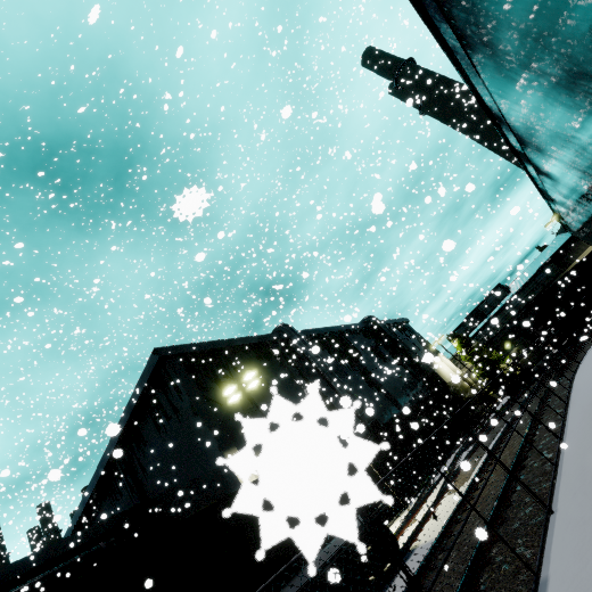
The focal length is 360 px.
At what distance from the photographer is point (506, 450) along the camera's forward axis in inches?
533

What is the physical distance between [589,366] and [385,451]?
50.6 feet

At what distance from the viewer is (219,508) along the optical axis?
28.9ft

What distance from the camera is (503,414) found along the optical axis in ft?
77.4

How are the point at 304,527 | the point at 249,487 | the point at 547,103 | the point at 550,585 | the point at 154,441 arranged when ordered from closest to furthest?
the point at 304,527 < the point at 249,487 < the point at 547,103 < the point at 550,585 < the point at 154,441

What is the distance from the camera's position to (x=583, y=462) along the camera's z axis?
7423 mm

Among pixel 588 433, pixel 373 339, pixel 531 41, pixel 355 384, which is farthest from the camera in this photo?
pixel 373 339

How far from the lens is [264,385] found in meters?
26.6

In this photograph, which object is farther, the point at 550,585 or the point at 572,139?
the point at 550,585

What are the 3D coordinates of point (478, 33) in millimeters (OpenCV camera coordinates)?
(1005, -1446, 2139)

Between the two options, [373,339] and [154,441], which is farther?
[373,339]

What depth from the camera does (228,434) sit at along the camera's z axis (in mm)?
20994

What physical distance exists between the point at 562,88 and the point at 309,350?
26.7 meters

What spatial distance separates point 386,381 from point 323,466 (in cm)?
3888

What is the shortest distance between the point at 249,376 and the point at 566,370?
16674 mm

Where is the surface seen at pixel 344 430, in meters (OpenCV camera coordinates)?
(0.06, 0.17, 0.45)

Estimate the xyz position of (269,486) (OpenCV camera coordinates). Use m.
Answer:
(-0.03, 0.23, 0.42)

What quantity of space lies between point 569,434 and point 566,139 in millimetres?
9816

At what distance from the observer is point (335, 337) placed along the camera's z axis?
125 ft

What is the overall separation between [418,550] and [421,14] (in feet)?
41.7

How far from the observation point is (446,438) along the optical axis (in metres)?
34.4

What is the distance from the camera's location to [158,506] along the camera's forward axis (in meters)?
23.8

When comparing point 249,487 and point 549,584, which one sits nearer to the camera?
point 249,487
